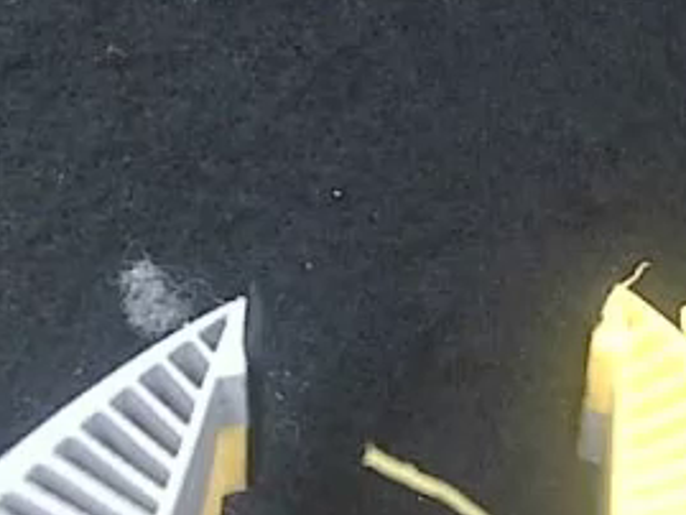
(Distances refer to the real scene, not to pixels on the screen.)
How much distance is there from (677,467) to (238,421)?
0.049 meters

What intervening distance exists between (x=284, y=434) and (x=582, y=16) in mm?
93

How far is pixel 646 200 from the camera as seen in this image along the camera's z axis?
201 millimetres

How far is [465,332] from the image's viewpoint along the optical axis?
0.185 m

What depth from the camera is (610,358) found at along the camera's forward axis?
13.3 centimetres

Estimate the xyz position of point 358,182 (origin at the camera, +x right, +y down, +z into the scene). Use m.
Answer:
(0.002, -0.012, 0.186)

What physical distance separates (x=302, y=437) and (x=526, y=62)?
7.7 centimetres

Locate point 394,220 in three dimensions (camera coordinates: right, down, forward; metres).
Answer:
(0.008, -0.006, 0.186)

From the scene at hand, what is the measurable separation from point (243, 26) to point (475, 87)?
4.1 centimetres

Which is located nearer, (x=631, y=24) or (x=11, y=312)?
(x=11, y=312)

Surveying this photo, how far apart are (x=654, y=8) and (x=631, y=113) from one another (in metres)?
0.023

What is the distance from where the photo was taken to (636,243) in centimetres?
19.8

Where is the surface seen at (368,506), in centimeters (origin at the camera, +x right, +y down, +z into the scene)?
(0.4, 3.6, 17.3)

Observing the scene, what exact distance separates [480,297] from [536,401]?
1.9 cm

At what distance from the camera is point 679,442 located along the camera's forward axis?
115mm

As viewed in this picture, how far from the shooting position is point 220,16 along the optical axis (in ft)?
0.613

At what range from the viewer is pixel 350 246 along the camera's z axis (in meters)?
0.183

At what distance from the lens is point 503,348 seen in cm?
18.6

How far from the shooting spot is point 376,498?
17.4 cm
